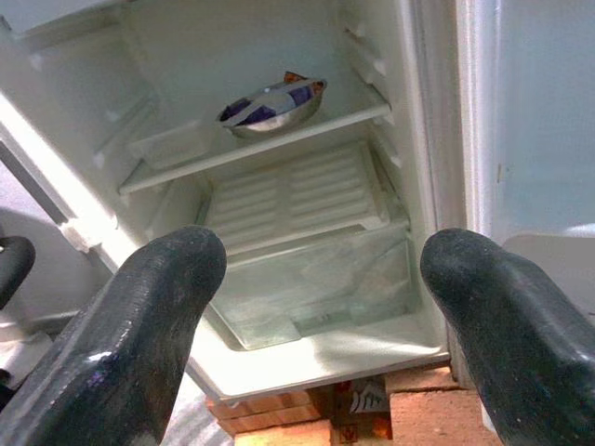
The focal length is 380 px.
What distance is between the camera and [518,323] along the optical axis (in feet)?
0.214

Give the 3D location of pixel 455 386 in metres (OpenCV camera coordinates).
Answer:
(0.257, 0.273, 0.631)

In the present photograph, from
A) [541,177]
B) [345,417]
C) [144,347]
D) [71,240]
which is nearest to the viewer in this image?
[144,347]

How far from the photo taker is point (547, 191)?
0.957 feet

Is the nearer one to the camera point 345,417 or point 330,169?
point 330,169

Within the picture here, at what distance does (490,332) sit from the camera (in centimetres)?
7.6

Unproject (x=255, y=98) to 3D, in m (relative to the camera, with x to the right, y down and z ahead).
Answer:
(-0.068, -0.186, 0.558)

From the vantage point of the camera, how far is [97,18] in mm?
561

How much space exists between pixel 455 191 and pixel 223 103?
47.5 cm

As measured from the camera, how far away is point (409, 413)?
0.627 meters

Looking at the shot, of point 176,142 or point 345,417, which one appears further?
point 345,417

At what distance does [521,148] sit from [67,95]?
504 mm

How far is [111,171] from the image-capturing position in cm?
51.7

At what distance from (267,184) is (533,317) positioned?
26.58 inches

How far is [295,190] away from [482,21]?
18.86 inches

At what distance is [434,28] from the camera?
28.2 cm

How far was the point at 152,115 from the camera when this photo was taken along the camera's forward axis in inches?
25.78

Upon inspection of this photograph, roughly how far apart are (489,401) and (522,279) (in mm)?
29

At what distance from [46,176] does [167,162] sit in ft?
0.503

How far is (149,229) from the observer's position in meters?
0.569

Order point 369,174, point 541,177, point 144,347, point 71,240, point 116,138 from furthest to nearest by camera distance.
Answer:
point 369,174 → point 116,138 → point 71,240 → point 541,177 → point 144,347

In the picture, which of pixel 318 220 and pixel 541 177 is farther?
pixel 318 220

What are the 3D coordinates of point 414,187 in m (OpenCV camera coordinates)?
(0.140, -0.045, 0.472)
